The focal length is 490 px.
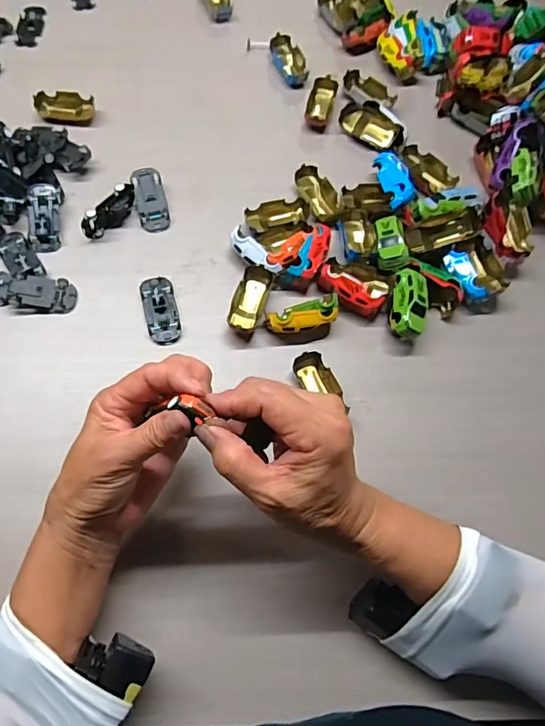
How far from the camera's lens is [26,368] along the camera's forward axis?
0.413m

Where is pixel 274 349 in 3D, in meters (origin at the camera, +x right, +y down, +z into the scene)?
(-0.001, -0.011, 0.450)

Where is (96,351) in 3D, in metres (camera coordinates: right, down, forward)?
(-0.161, -0.010, 0.428)

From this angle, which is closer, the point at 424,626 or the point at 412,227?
the point at 424,626

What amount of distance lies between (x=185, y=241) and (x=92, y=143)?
0.151 m

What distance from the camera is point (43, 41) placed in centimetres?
57.0

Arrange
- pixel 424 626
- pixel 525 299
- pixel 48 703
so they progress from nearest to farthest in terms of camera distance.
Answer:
pixel 48 703
pixel 424 626
pixel 525 299

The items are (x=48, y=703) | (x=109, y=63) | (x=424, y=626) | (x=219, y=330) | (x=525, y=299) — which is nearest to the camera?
(x=48, y=703)

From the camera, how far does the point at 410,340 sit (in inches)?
18.40

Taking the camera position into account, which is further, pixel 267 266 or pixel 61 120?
pixel 61 120

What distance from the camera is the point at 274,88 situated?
0.582m

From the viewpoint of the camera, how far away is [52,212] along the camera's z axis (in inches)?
18.26

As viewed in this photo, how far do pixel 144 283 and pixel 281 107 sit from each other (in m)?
0.275

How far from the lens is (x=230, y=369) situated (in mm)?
436

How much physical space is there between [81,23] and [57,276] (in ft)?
1.179

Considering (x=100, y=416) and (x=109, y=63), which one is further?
(x=109, y=63)

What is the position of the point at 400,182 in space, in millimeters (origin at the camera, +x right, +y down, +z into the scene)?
(122, -176, 509)

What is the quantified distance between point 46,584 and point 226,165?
435 millimetres

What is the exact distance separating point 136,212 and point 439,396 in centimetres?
34.2

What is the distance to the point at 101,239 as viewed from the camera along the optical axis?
1.550 feet

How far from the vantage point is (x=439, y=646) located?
0.322m

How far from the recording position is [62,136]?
0.500 m

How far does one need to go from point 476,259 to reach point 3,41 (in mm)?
582
